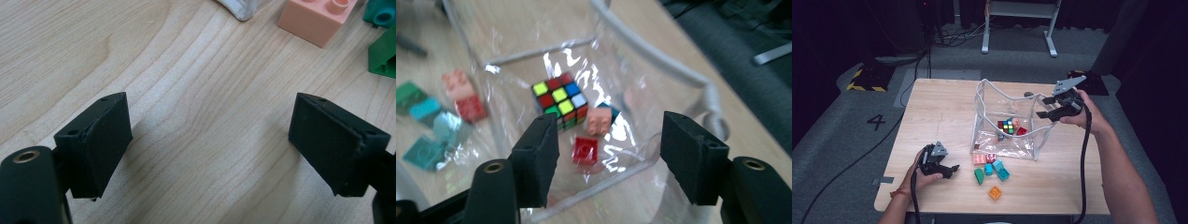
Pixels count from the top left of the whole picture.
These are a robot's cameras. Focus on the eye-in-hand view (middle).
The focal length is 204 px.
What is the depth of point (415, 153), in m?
0.237
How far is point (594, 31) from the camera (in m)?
0.390
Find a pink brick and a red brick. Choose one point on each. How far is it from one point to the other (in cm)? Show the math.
Pink brick: at (600, 121), depth ~ 28.1 cm
Red brick: at (585, 150), depth ~ 27.4 cm
Offset across the image ~ 4.4 cm
Depth offset = 28.1 - 27.4 = 0.7 cm
Straight-line distance = sqrt(offset across the image**2 + depth offset**2) = sqrt(4.4**2 + 0.7**2) = 4.5 cm
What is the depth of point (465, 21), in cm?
35.5
